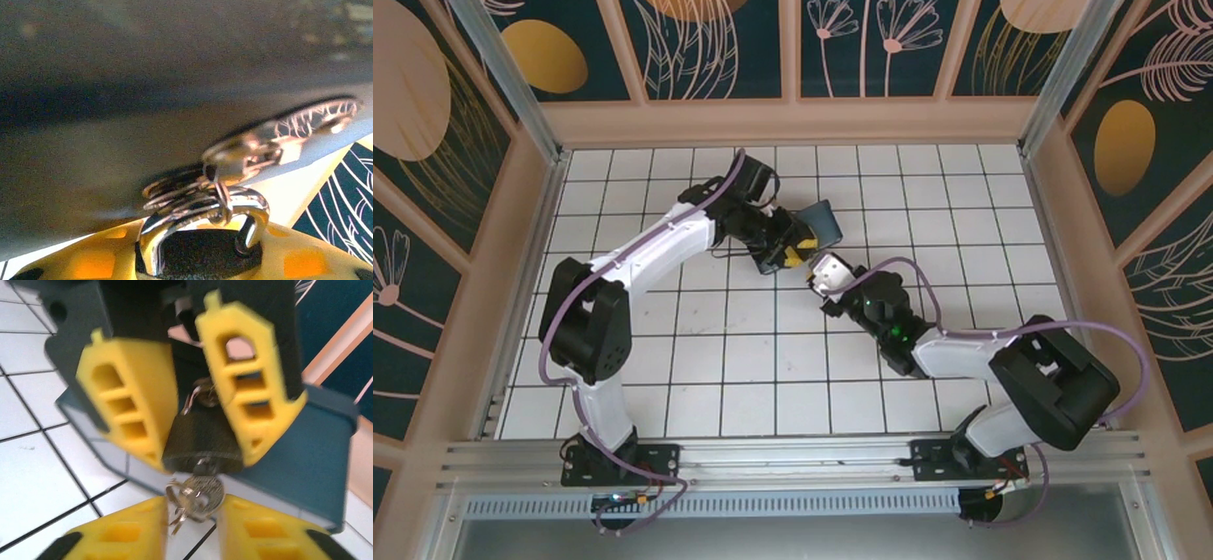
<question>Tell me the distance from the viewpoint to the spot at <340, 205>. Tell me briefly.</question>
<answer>Somewhere near 612 millimetres.</answer>
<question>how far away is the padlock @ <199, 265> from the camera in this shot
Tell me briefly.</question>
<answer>It's 72 millimetres away.</answer>
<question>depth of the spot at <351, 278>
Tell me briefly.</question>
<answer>Depth: 61 millimetres.</answer>
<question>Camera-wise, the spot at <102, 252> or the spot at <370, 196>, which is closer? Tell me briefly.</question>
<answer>The spot at <102, 252> is in front.</answer>
